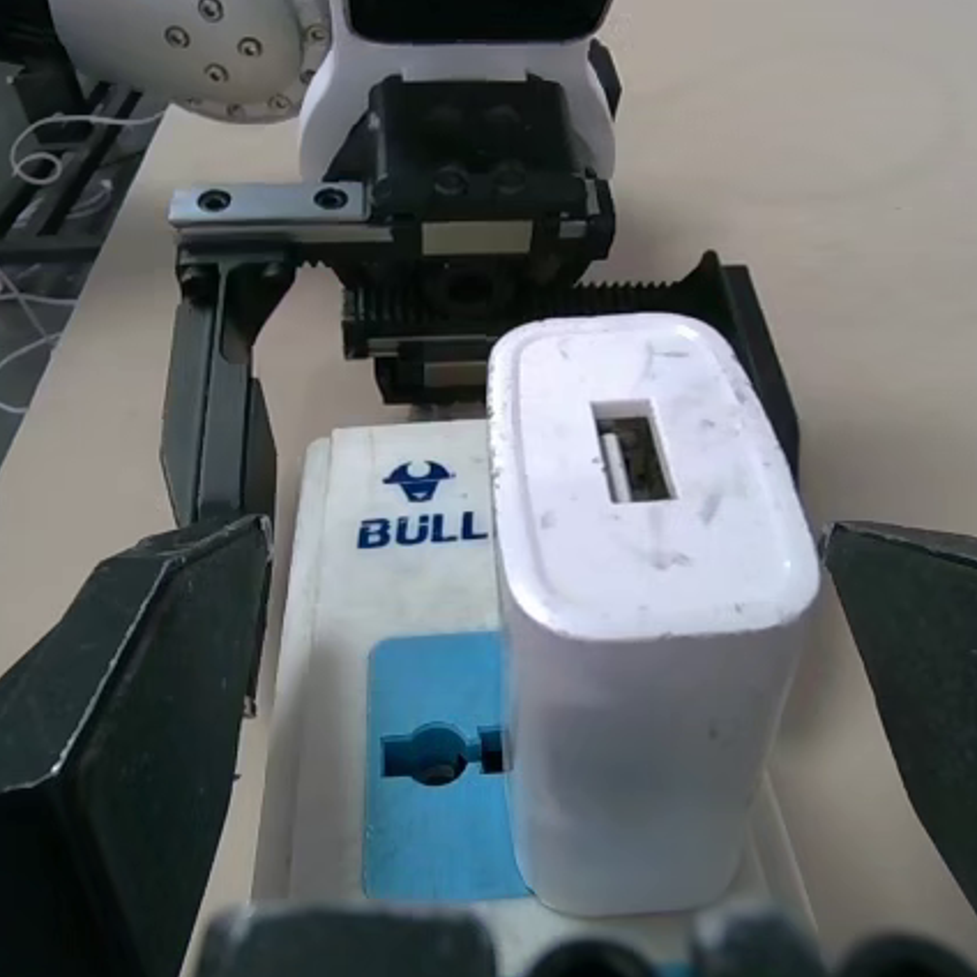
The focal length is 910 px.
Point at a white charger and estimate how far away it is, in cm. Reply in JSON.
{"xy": [657, 561], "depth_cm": 7.9}
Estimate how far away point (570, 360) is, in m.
0.099
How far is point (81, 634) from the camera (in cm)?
6.8
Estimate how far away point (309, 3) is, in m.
0.214
